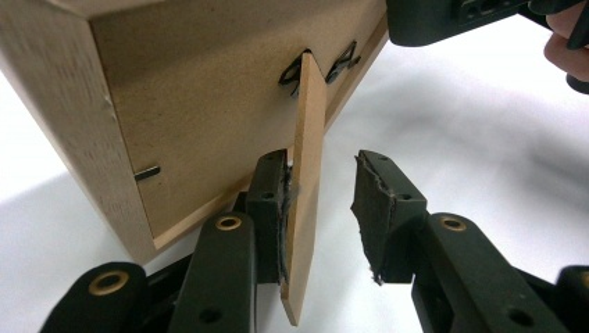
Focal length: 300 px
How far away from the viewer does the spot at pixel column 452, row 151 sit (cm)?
Close to 20.6 centimeters.
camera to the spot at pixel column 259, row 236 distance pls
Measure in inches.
The depth is 3.0 inches.
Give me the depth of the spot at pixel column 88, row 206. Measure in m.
Maybe 0.133 meters.
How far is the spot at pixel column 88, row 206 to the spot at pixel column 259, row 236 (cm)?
It comes to 10.1 centimeters.
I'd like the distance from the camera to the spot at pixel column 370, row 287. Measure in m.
0.138 meters.
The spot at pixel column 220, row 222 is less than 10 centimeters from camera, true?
yes
